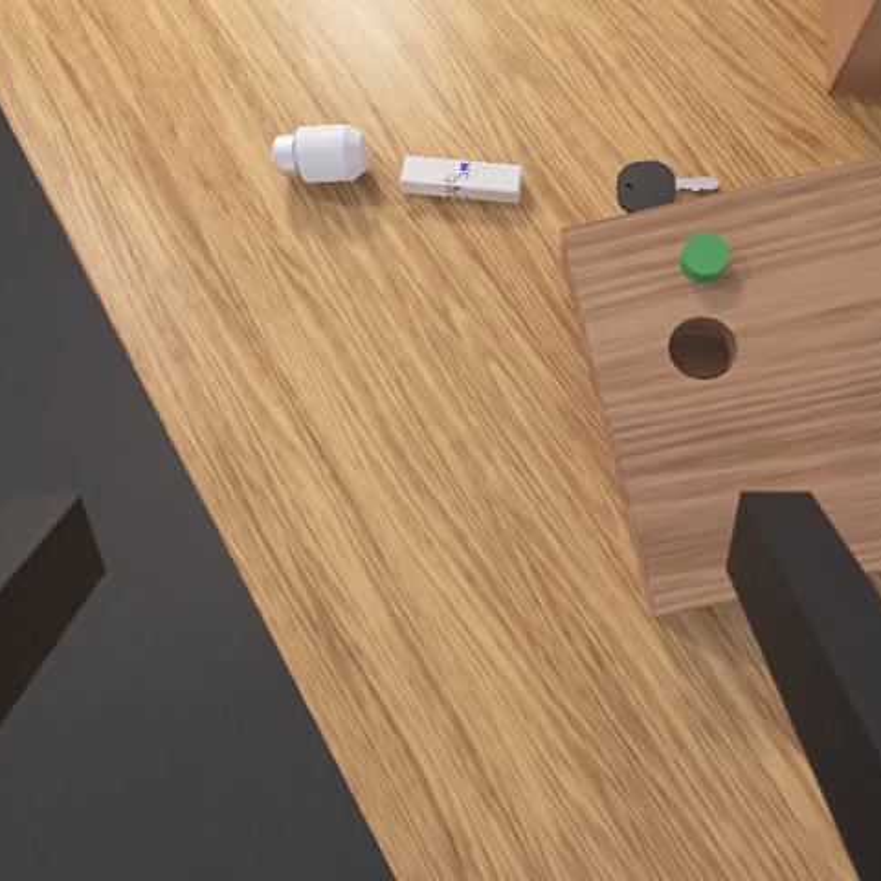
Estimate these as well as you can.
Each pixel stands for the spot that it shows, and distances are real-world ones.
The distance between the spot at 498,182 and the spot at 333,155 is 79 millimeters.
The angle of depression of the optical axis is 73 degrees.
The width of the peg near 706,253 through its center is 19 millimeters.
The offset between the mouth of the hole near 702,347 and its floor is 21 millimeters.
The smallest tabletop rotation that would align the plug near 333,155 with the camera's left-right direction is 1 degree.
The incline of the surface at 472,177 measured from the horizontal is 1 degree.
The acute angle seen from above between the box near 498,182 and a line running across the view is 10 degrees.
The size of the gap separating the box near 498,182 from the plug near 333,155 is 18 millimeters.
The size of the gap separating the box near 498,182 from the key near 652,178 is 45 millimeters.
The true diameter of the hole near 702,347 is 28 millimeters.
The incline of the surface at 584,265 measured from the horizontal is 0 degrees.
